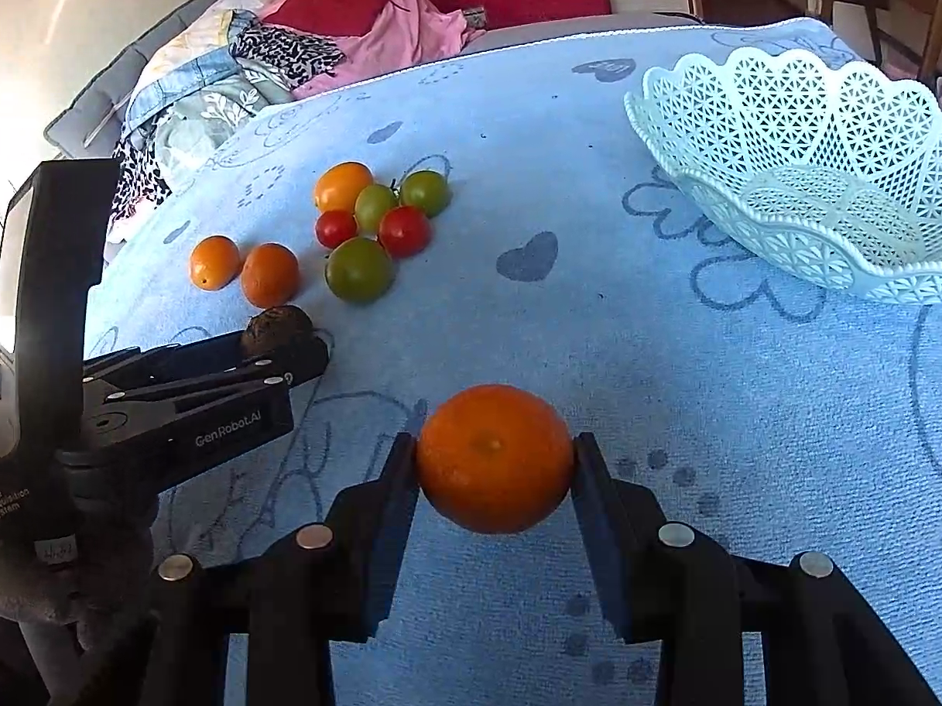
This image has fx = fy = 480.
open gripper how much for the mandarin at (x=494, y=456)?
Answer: 3.8 cm.
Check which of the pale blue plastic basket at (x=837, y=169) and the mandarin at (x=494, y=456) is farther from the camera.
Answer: The pale blue plastic basket.
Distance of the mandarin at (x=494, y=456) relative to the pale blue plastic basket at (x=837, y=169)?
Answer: 26.3 cm.
